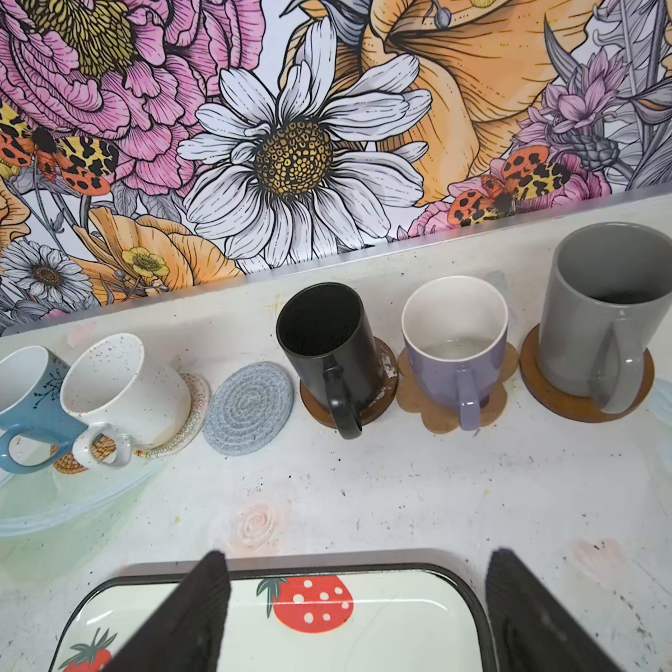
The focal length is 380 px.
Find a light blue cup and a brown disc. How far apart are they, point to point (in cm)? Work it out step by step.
Light blue cup: pixel (28, 401), depth ~ 36.9 cm
Brown disc: pixel (316, 412), depth ~ 39.5 cm
Offset in the image plane ~ 28.1 cm
Depth offset = 39.5 - 36.9 = 2.6 cm
Straight-line distance = sqrt(offset in the image plane**2 + depth offset**2) = sqrt(28.1**2 + 2.6**2) = 28.2 cm
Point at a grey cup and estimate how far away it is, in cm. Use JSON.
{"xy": [610, 314], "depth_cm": 25.0}
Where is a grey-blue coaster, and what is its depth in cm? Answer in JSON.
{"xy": [248, 407], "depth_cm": 42.6}
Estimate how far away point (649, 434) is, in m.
0.32
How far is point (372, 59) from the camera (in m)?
0.38
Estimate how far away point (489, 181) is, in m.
0.49
